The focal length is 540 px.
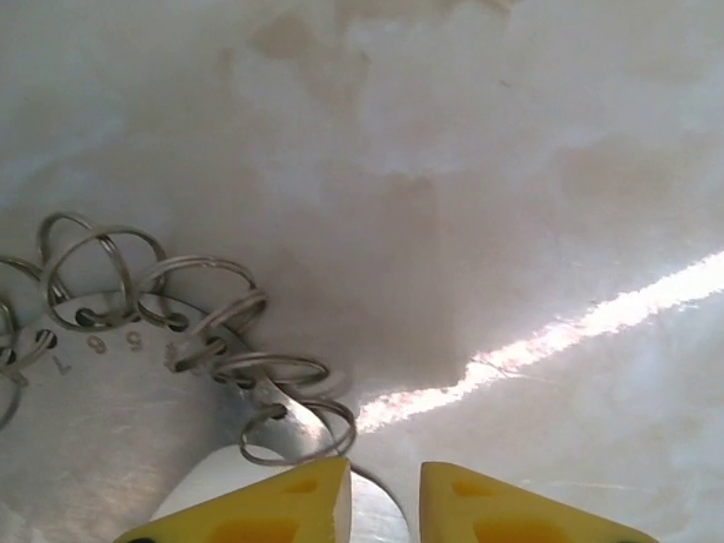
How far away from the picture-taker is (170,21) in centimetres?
10.0

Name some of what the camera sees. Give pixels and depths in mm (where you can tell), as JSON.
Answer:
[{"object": "desk", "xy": [571, 160], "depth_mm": 107}, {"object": "keyring", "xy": [102, 415]}]

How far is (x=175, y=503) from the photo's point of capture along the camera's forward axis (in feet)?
0.411

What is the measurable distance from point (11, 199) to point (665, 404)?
145 millimetres

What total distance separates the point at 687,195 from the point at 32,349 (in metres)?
0.140

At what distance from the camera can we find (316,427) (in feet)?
0.396

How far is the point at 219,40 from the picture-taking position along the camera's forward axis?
10.1 centimetres

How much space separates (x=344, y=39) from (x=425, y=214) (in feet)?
0.118

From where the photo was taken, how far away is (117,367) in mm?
117

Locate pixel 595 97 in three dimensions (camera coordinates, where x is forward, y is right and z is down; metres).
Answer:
(0.104, 0.045, -0.034)

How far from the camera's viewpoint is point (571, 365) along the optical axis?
0.118 m

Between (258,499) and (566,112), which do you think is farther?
(566,112)

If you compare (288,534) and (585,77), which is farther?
(585,77)

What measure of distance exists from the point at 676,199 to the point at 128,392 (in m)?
0.122

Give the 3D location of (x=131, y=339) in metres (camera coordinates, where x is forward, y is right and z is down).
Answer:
(0.115, -0.048, 0.014)

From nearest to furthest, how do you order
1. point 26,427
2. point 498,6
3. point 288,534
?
point 288,534 < point 498,6 < point 26,427

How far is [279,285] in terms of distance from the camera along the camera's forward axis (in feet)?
0.369

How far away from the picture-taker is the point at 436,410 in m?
0.120
